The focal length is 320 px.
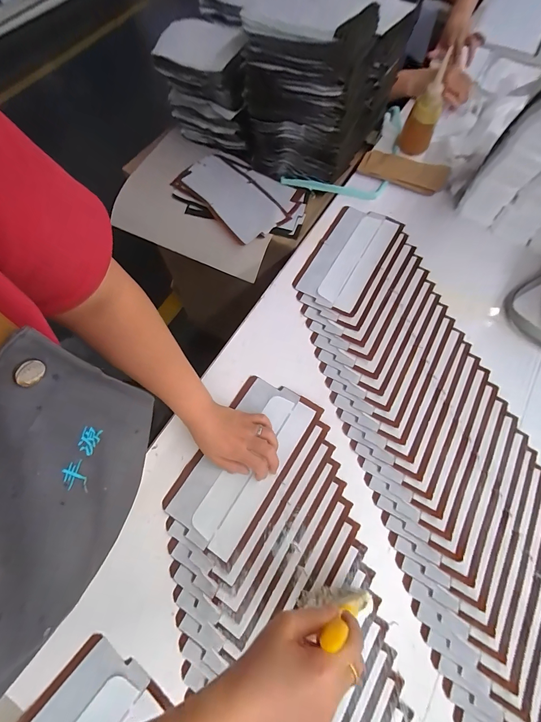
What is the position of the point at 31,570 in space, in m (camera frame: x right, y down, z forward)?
(-0.128, 0.112, 0.173)

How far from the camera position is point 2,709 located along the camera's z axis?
1.191 ft

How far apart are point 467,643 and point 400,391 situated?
31.0 centimetres

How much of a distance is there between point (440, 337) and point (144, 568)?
0.553 metres

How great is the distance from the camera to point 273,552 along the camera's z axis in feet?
1.395

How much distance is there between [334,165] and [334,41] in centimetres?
19.6

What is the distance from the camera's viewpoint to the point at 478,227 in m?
0.624

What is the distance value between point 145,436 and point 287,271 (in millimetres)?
435

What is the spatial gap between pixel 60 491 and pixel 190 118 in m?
0.840

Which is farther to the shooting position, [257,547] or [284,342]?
[284,342]

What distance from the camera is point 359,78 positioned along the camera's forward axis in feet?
1.948

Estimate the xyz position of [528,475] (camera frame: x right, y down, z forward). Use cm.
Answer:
(36.0, 16.0, 45.1)

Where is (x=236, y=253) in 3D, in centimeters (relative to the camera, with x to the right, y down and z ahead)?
(-7.0, -22.3, 67.4)

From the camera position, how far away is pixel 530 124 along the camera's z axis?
0.440 metres

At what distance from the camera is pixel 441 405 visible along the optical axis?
0.487m

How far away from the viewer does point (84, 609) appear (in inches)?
15.76

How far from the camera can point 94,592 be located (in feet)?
1.336

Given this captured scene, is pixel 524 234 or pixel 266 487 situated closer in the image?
pixel 266 487

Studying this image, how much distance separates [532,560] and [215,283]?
3.084 feet

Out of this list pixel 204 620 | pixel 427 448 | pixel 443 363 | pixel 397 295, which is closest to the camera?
pixel 204 620

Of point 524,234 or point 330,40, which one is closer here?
point 330,40

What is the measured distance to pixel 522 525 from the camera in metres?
0.424

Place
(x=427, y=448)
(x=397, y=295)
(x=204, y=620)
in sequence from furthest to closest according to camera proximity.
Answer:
(x=397, y=295) → (x=427, y=448) → (x=204, y=620)
